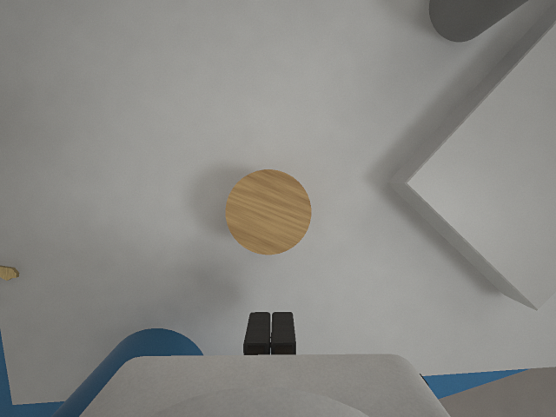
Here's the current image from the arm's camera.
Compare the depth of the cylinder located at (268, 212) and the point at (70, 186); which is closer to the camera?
the cylinder located at (268, 212)
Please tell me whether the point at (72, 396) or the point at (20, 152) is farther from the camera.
the point at (20, 152)
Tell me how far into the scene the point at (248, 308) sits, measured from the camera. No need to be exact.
174 mm
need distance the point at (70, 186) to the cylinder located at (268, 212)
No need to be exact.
126 mm
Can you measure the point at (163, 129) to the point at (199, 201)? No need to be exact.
49 mm
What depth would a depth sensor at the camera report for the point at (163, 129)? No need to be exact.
161 mm
